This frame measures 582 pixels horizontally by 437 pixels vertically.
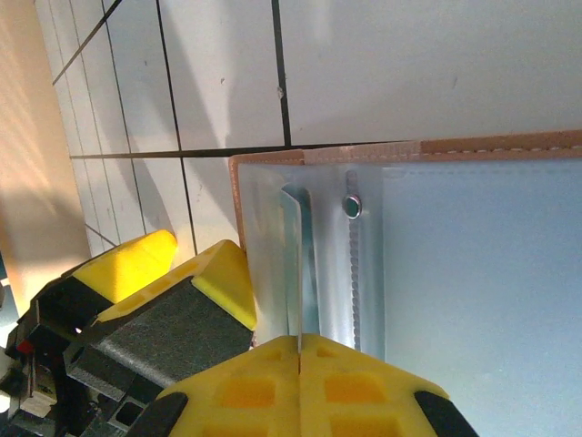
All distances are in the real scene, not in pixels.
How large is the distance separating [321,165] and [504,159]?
54mm

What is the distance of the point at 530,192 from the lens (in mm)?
69

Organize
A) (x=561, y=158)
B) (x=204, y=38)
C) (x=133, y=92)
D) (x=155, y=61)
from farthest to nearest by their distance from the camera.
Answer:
1. (x=133, y=92)
2. (x=155, y=61)
3. (x=204, y=38)
4. (x=561, y=158)

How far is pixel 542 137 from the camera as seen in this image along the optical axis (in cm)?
6.9

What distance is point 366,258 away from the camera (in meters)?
0.103

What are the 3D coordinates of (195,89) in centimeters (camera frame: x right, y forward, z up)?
(-4.7, 17.7, 6.6)

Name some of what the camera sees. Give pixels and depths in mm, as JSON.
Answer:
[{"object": "card holder", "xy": [473, 273], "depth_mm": 80}]

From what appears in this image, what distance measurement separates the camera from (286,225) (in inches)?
4.96

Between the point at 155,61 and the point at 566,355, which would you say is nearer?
the point at 566,355

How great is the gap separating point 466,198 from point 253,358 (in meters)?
0.058

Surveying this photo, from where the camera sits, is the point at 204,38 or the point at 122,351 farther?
the point at 204,38

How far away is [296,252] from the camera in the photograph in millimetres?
123

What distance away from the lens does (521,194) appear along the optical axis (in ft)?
0.230

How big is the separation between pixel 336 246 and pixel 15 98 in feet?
2.085

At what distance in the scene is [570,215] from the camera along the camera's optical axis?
65mm

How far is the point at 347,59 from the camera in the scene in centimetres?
10.3

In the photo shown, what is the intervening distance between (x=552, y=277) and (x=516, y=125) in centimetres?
3.1

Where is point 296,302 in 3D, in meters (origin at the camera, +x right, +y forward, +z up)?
(0.002, 0.125, -0.028)
